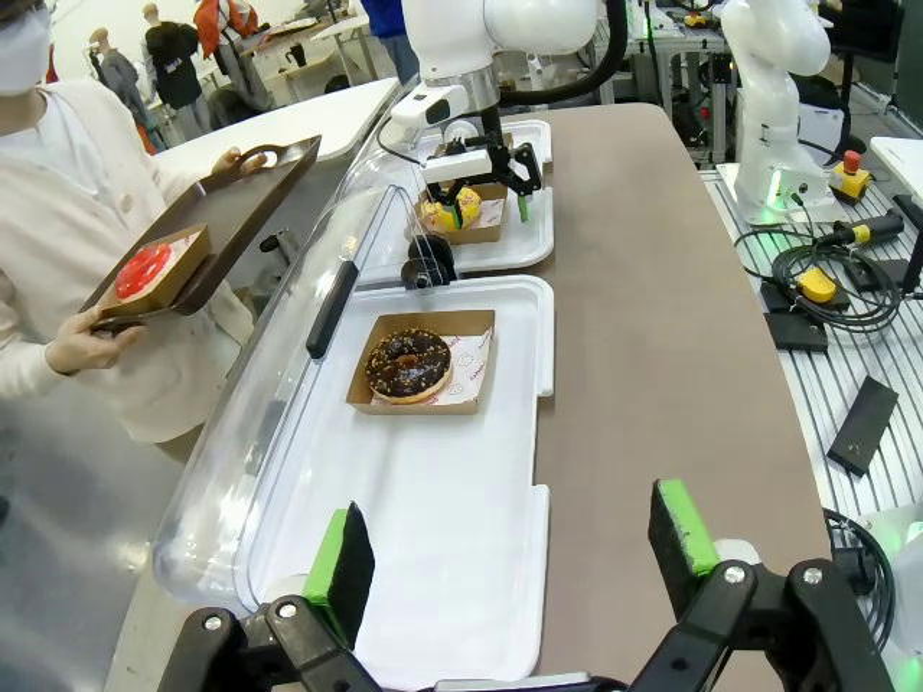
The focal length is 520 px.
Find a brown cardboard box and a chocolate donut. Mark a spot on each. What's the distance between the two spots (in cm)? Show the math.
Brown cardboard box: pixel (463, 323), depth ≈ 58.4 cm
Chocolate donut: pixel (408, 366), depth ≈ 54.5 cm
Gap across the image ≈ 7.4 cm
Depth gap = 58.4 - 54.5 = 3.9 cm
Straight-line distance = √(gap across the image² + depth gap²) = √(7.4² + 3.9²) = 8.4 cm
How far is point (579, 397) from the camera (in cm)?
50.7
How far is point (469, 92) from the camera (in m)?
0.536
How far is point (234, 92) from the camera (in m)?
3.558
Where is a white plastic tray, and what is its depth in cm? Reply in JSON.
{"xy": [447, 496], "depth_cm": 45.9}
